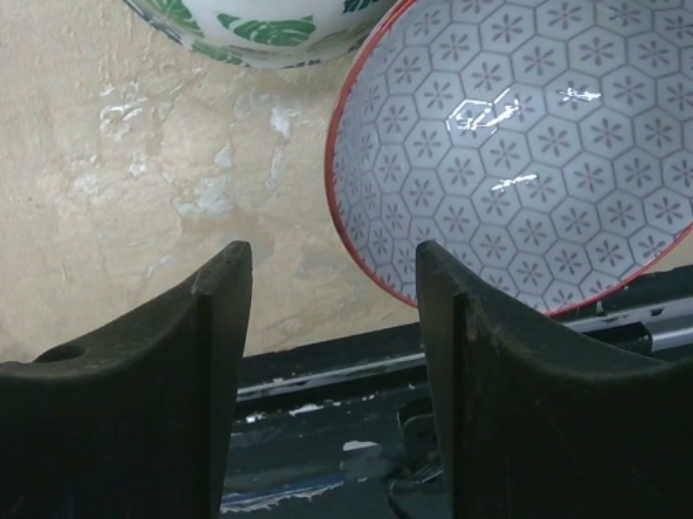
1. How far should you strafe to line up with the blue-grey dotted bowl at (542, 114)? Reply in plain English.
71 millimetres to the right, approximately.
2. Along the approach vector, what's the offset from the TCP to the blue-grey dotted bowl? Reply in plain English.
About 53 millimetres along the axis.
